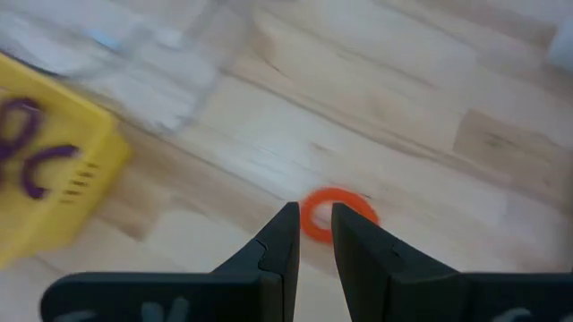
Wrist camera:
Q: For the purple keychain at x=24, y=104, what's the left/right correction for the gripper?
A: Maybe 23.8 cm left.
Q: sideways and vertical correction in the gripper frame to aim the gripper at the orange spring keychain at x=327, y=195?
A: Move the gripper 2.0 cm right and 4.7 cm down.
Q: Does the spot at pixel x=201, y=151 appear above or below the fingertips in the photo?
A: In the photo, the spot at pixel x=201, y=151 is above the fingertips.
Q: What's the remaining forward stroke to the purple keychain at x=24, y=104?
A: The purple keychain at x=24, y=104: 15.4 cm.
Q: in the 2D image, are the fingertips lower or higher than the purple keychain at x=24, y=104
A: The fingertips are lower in the 2D image.
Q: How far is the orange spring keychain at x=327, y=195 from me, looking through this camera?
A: About 22.6 cm from the camera.
